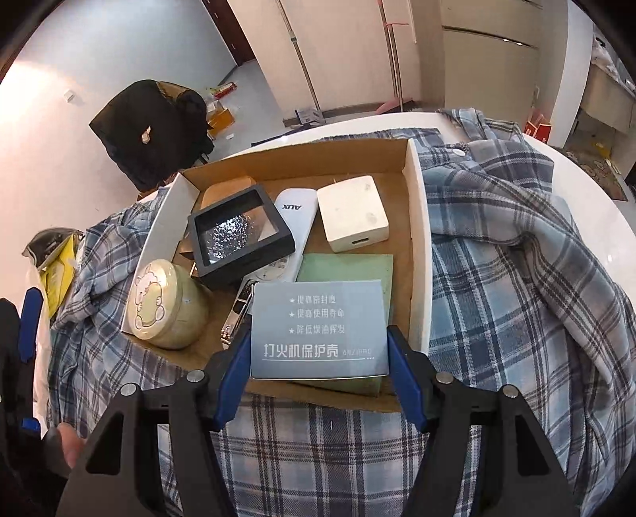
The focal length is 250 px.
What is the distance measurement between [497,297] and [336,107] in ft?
5.271

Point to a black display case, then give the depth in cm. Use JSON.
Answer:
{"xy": [239, 235], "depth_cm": 16.6}

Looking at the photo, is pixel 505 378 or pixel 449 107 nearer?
pixel 505 378

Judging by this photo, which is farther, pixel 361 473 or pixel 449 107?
pixel 449 107

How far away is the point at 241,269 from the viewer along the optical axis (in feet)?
0.521

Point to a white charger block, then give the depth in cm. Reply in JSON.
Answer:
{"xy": [352, 213], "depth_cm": 16.8}

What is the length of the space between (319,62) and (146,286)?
148.3cm

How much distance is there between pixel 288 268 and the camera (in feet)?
0.568

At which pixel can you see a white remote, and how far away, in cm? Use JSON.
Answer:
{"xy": [296, 223], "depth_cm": 18.7}

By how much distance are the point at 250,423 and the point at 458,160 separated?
27.0cm

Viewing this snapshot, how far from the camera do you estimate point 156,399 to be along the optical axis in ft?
0.198

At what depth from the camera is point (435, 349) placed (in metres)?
0.139

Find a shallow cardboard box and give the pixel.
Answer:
[417, 223]

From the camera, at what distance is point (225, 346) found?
162 mm

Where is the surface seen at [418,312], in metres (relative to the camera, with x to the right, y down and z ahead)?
(0.056, 0.026, 0.126)

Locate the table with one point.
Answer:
[596,223]

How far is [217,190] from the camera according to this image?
221 millimetres

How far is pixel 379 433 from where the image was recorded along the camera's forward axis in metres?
0.126

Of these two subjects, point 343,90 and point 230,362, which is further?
point 343,90

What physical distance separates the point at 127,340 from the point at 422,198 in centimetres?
32.3

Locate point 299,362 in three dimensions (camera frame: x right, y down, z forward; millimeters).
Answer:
(-8, 43, 102)

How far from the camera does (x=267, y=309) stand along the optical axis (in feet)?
0.366

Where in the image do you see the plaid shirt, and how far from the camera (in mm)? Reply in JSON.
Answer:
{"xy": [517, 278], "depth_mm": 134}
